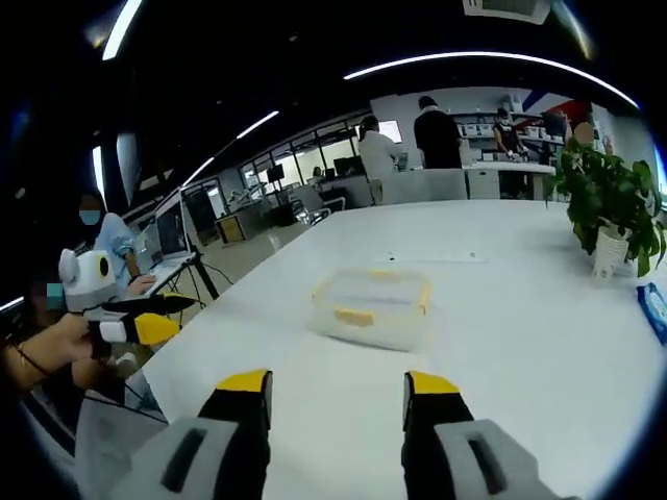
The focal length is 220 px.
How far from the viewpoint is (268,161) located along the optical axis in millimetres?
4952

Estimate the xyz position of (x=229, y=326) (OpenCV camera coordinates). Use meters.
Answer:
(-0.253, 0.141, 0.469)

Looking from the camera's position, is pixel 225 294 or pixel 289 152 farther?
pixel 289 152

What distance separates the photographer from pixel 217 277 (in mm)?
2929

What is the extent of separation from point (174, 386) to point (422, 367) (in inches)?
17.98

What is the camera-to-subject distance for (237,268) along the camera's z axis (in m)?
2.950

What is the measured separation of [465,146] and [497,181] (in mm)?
545

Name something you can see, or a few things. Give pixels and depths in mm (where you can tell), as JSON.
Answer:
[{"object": "clear plastic food container", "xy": [375, 305]}, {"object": "potted plant", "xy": [608, 203]}, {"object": "white table", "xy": [500, 344], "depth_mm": 236}]

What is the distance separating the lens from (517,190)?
2133mm

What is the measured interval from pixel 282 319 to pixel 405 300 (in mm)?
252

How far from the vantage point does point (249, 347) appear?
385mm

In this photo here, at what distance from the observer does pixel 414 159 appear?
139.12 inches

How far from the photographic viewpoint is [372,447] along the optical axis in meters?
0.178

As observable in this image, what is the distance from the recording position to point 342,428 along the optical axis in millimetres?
209

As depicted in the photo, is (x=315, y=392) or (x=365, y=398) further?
(x=315, y=392)

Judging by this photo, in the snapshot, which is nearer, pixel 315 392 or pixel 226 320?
pixel 315 392

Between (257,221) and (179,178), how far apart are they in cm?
282.9

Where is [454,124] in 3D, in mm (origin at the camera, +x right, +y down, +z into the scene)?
(1163, -1399, 1577)
